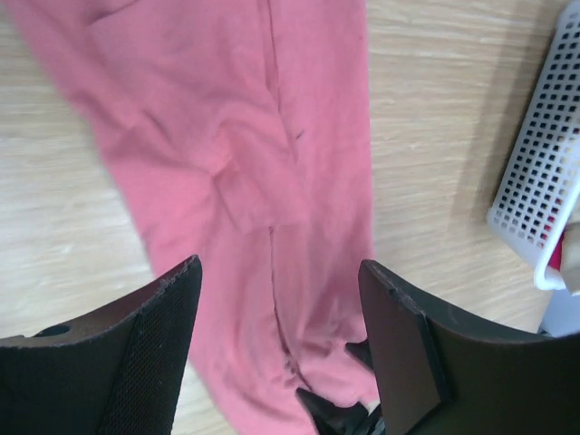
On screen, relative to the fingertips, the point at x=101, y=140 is higher.
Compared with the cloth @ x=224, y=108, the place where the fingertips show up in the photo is lower.
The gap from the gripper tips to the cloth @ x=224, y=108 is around 150 millimetres.
